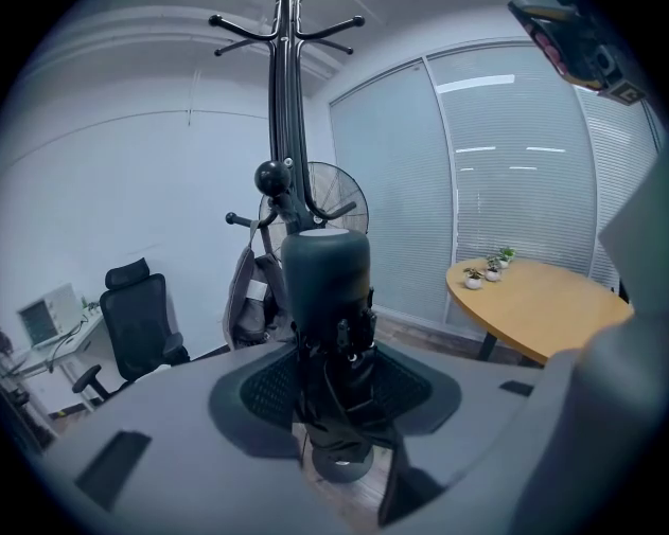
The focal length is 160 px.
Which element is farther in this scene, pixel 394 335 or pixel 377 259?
pixel 377 259

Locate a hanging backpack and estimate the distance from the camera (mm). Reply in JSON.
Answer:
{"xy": [244, 303], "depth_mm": 245}

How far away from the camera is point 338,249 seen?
7.7cm

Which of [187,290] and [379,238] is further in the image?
[379,238]

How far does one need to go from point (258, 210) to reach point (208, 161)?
59.6 cm

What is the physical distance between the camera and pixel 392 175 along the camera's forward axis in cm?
118.5

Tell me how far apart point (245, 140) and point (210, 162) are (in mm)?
392

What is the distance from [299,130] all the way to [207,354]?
1682 millimetres

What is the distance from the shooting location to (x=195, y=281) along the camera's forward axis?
3.289 ft

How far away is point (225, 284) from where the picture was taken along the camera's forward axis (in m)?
1.18

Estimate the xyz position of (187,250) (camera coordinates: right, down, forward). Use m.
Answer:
(-1.100, -0.123, 0.935)

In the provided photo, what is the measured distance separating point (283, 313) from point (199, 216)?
1.26 m

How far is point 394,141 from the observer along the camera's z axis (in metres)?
1.06

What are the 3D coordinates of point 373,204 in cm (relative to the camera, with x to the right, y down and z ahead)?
(36.4, -58.2, 139.6)

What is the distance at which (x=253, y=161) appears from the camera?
3.917 feet

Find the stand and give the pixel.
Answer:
[280,103]

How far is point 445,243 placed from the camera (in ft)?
3.50

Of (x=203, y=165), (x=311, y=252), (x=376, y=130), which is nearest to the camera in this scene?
(x=311, y=252)

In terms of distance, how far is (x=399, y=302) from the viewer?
4.974 ft
